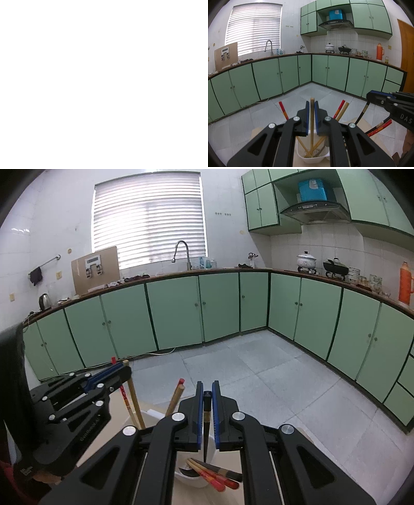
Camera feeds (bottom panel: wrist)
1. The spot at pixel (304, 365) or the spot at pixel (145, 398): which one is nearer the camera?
spot at pixel (145, 398)
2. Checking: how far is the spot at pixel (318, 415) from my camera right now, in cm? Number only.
78.7
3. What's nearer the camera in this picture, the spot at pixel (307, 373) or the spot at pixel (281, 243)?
spot at pixel (307, 373)
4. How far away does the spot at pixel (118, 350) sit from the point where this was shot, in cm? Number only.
142.6
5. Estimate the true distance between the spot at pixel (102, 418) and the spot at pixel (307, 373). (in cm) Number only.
145.7
